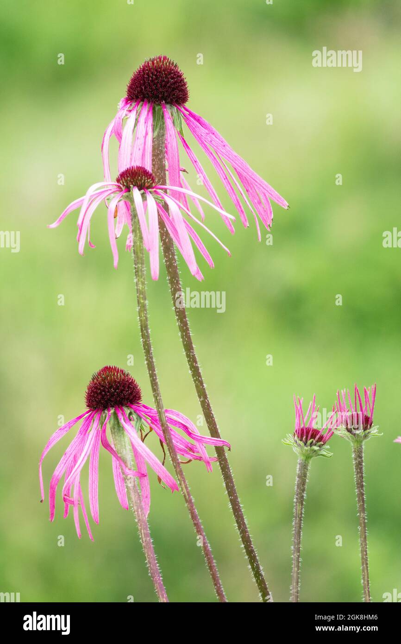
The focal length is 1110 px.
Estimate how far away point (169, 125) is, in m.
0.491
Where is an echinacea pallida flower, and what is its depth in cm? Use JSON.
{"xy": [305, 453], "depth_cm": 48.9}
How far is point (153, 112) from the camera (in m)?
0.501
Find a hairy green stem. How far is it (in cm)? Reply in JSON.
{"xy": [197, 378], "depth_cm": 45.9}
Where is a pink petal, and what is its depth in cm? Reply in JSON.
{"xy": [172, 150], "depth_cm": 49.0}
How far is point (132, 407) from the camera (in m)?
0.485
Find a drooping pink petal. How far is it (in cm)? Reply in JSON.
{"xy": [65, 460], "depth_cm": 47.6}
